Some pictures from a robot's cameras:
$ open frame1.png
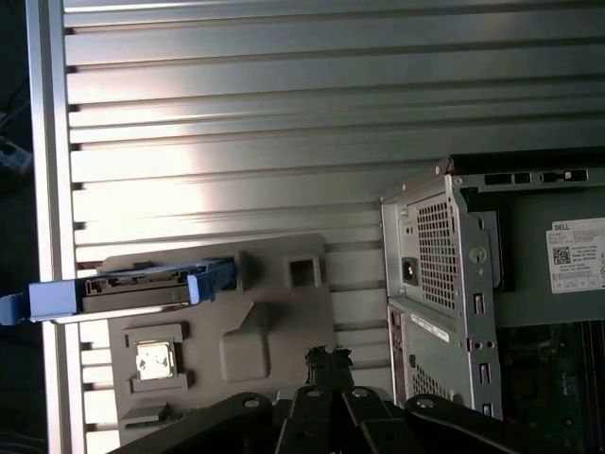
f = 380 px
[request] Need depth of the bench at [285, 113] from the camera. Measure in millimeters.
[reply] 378 millimeters.
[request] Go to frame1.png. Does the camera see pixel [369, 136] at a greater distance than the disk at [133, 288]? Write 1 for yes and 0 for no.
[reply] 1
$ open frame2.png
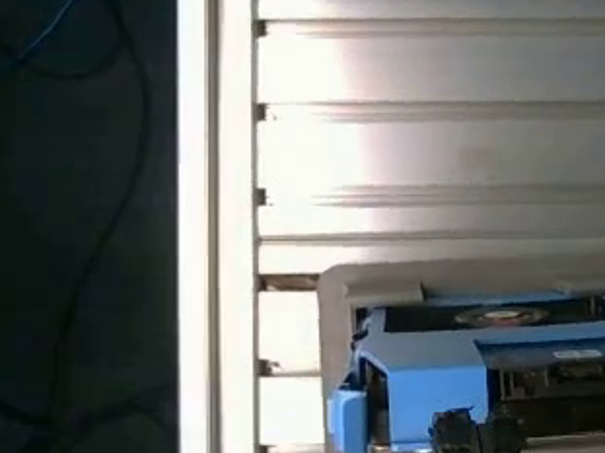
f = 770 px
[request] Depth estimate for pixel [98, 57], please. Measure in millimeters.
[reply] 1208 millimeters.
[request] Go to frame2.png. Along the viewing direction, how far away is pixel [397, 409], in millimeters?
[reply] 203 millimeters.
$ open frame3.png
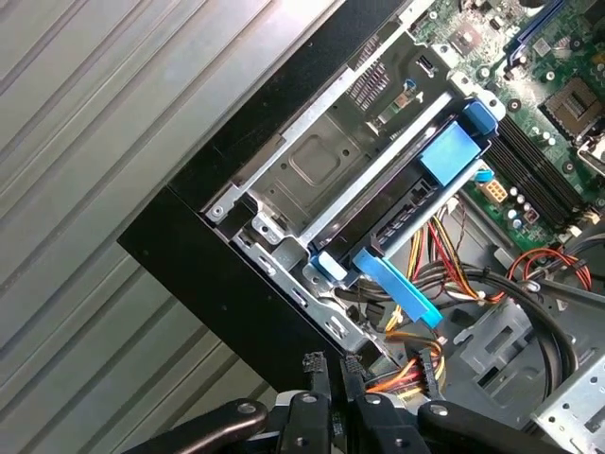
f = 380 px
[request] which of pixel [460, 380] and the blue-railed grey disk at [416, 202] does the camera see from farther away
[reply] Pixel [460, 380].
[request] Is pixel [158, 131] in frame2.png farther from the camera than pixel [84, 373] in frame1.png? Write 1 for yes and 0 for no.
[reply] 1
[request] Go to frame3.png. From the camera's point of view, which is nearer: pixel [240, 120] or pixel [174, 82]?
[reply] Pixel [240, 120].
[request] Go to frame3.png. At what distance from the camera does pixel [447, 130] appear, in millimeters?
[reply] 184 millimeters.
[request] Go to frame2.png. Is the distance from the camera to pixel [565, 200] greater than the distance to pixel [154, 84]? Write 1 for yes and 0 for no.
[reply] 0
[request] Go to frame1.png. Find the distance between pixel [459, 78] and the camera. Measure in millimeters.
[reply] 383 millimeters.
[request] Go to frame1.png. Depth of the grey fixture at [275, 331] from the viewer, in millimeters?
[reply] 365 millimeters.
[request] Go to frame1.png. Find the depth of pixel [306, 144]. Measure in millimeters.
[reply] 377 millimeters.
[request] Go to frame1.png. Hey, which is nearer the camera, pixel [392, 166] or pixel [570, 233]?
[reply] Pixel [570, 233].
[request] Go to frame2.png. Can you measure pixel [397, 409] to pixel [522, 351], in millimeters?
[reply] 45 millimeters.
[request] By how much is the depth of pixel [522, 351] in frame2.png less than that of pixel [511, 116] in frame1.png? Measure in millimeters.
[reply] 161 millimeters.
